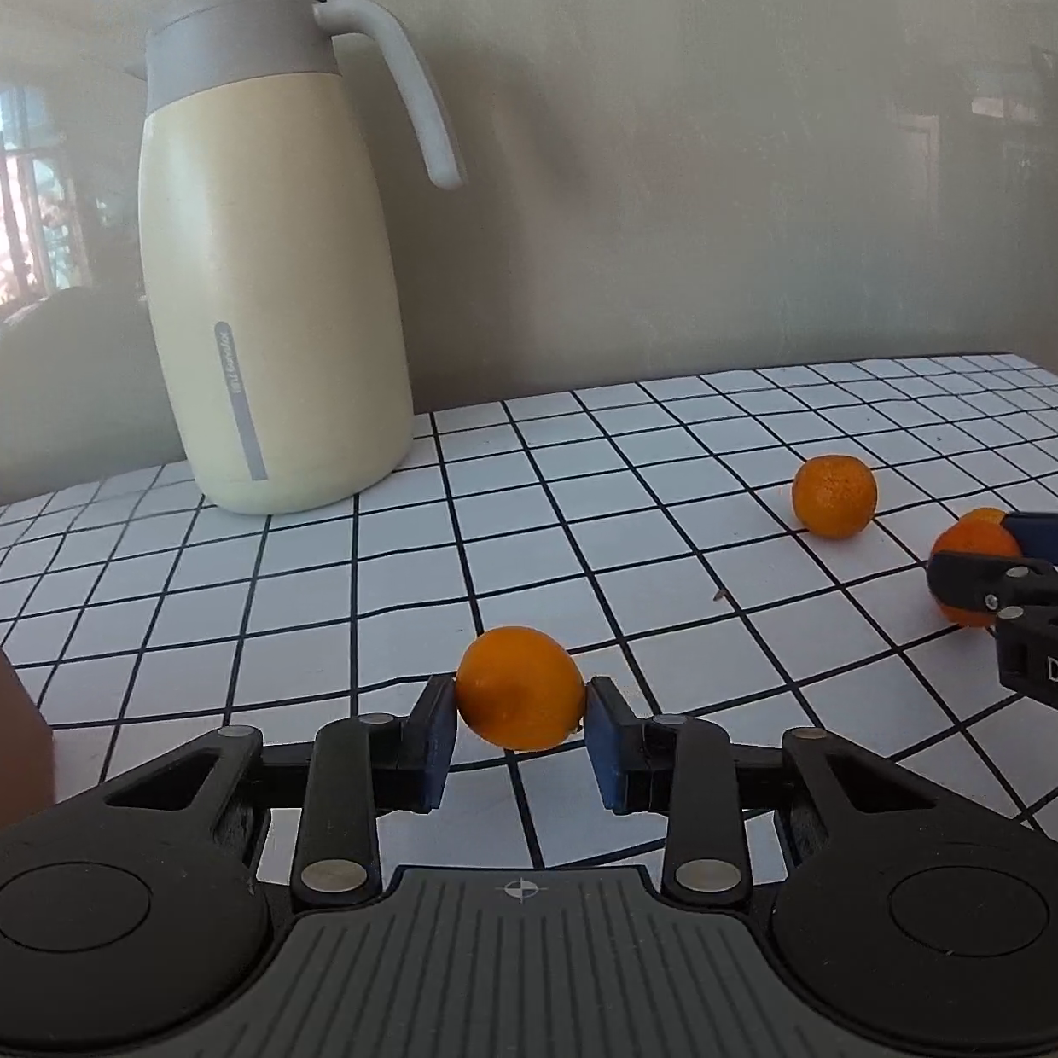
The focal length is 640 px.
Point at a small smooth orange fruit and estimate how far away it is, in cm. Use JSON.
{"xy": [518, 688], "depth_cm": 14.0}
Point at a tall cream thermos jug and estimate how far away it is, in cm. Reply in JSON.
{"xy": [274, 291], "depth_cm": 25.5}
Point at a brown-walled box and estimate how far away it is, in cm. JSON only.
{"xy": [8, 734], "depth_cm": 14.6}
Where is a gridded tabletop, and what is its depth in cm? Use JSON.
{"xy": [369, 599], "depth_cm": 25.2}
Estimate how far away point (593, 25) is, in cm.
32.5
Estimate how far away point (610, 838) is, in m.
0.16
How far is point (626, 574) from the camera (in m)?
0.25
